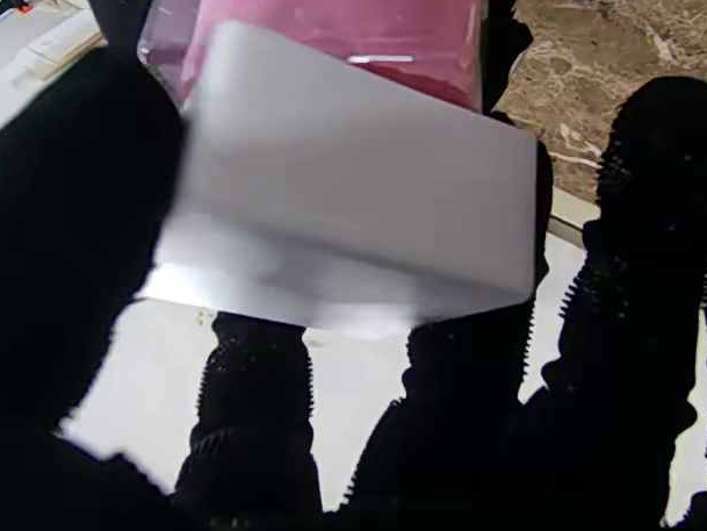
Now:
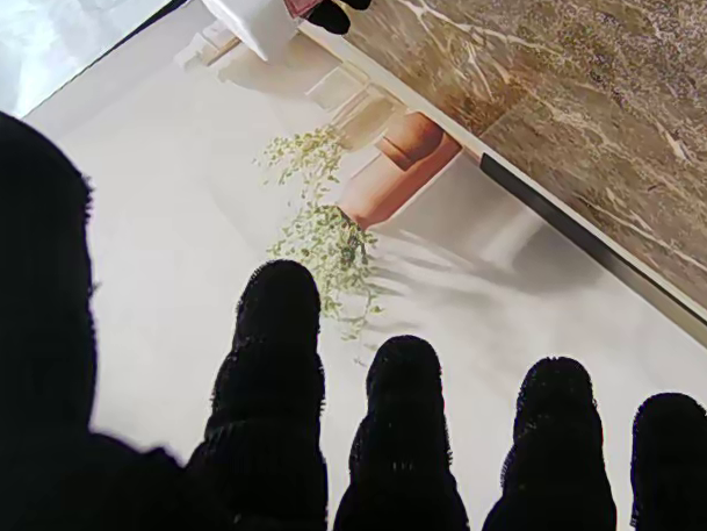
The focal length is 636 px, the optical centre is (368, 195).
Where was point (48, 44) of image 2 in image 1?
out of view
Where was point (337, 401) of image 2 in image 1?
hidden
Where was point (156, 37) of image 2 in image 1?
out of view
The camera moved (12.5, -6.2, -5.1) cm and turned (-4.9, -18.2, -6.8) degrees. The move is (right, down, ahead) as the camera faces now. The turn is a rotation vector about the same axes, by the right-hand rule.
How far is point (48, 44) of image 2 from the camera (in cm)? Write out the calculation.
Same point in image 1: out of view, so can't triangulate
Depth by eye ≈ 234.2 cm
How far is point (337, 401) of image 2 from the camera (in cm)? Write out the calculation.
Same point in image 1: hidden, so can't triangulate
Depth by eye ≈ 65.9 cm
